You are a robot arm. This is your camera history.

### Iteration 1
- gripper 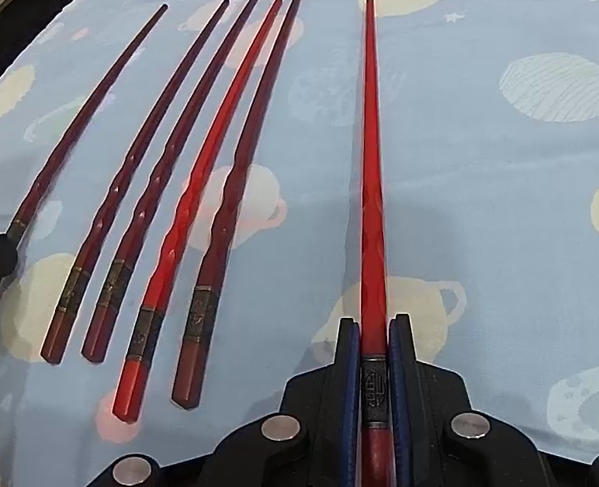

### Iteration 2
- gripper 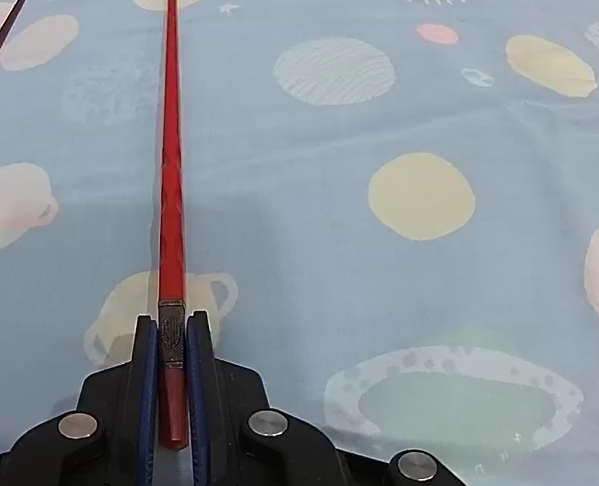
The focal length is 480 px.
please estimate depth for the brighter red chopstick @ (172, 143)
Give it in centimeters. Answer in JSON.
{"result_cm": 16.2}
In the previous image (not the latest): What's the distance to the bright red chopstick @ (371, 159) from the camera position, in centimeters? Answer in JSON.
{"result_cm": 16.8}
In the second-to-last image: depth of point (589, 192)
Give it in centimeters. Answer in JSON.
{"result_cm": 13.7}
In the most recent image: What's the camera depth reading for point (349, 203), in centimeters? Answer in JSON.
{"result_cm": 15.0}
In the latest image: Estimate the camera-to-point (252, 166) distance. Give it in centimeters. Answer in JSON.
{"result_cm": 16.0}
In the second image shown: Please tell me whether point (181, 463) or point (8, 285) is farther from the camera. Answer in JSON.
{"result": "point (8, 285)"}
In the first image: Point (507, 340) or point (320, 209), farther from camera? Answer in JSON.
{"result": "point (320, 209)"}
